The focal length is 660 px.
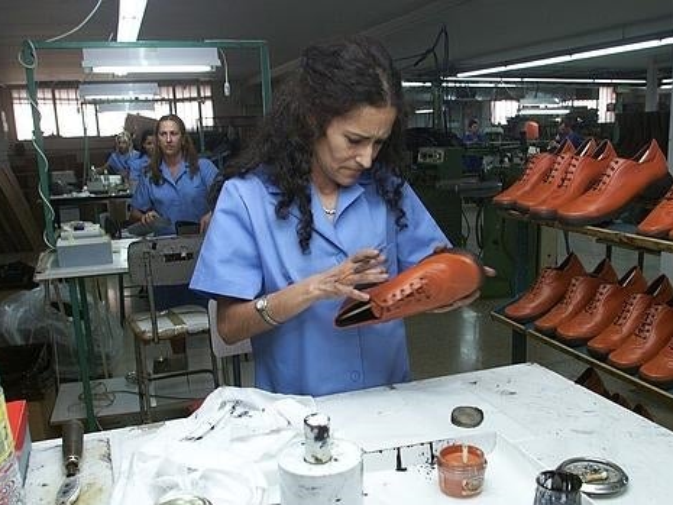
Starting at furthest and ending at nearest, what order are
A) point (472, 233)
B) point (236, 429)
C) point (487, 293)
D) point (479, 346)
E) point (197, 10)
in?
point (472, 233)
point (197, 10)
point (487, 293)
point (479, 346)
point (236, 429)

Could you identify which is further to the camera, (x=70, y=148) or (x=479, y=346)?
(x=70, y=148)

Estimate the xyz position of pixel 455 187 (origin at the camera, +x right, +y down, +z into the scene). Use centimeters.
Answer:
(108, -59, 594)

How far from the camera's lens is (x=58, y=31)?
26.1 feet

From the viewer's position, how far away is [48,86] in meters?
14.9

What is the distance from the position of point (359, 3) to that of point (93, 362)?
16.1 ft

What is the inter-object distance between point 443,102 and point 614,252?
364cm

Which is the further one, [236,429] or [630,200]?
[630,200]

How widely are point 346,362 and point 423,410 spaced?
0.21 m

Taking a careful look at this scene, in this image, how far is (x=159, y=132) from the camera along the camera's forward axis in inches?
179

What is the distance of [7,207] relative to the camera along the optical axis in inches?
336

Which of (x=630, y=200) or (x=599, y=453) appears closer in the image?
(x=599, y=453)

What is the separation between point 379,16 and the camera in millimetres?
7918

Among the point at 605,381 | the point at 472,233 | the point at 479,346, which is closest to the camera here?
the point at 605,381

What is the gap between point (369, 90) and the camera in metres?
1.28

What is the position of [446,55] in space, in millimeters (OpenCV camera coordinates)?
(1359, -2429, 8058)

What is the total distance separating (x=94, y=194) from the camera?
7400 mm

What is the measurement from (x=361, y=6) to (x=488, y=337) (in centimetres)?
442

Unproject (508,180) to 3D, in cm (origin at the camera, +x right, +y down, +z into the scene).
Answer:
(159, -67, 600)

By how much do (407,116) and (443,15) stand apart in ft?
22.3

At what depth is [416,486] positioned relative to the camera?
3.43ft

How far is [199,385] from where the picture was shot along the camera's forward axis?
364 centimetres

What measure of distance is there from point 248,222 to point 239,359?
180 cm
